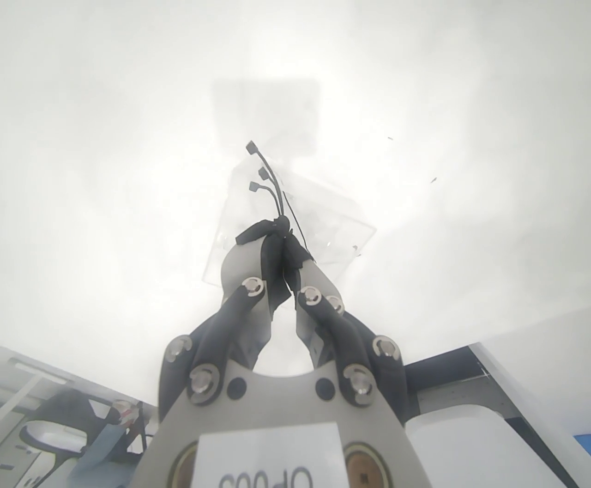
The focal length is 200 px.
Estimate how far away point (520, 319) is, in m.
0.226
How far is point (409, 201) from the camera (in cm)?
16.2
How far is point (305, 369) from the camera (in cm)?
29.9
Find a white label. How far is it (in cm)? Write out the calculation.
Pixel: (270, 455)
Edge pixels: (195, 455), (342, 455)
Span in the image = 342 - 195 = 147 px
Real span ~ 3.3 cm
Distance = focal length * real span / span in the image = 200 * 3.3 / 147 = 4.5 cm
